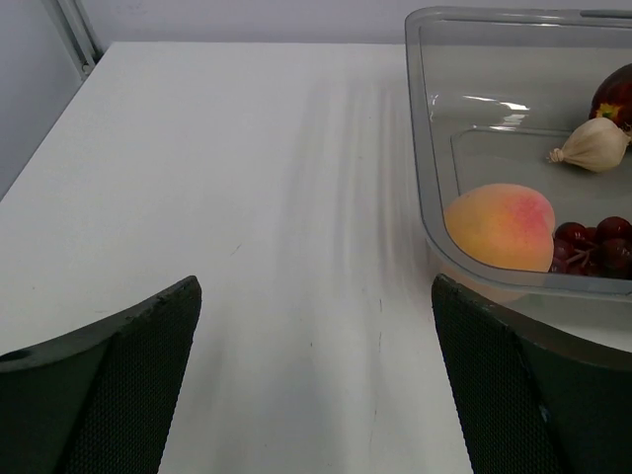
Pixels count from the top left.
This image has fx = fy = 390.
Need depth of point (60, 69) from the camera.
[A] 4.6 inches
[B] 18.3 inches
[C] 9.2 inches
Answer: B
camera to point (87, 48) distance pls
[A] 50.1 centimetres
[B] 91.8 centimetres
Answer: A
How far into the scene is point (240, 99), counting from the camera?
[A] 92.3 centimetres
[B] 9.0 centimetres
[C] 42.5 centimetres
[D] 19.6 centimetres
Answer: C
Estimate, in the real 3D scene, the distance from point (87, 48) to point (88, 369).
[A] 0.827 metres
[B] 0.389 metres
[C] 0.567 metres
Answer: C
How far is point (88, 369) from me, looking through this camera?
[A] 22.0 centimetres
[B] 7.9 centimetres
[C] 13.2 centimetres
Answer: B
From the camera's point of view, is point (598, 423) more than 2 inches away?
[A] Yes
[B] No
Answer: A
